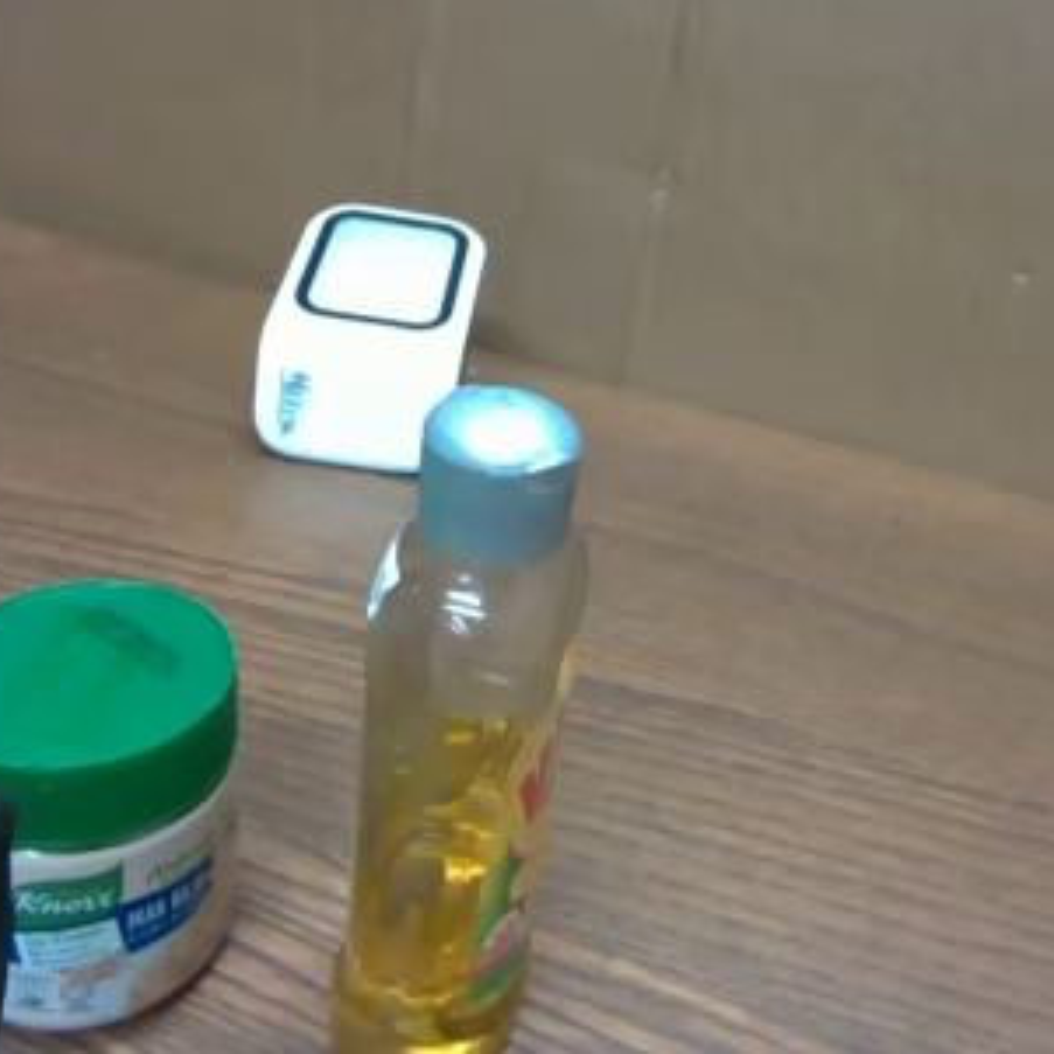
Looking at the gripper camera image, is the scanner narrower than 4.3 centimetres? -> no
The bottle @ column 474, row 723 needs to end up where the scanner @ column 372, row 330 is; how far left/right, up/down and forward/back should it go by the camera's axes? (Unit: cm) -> left by 7.9 centimetres / up by 9.9 centimetres / forward by 28.4 centimetres
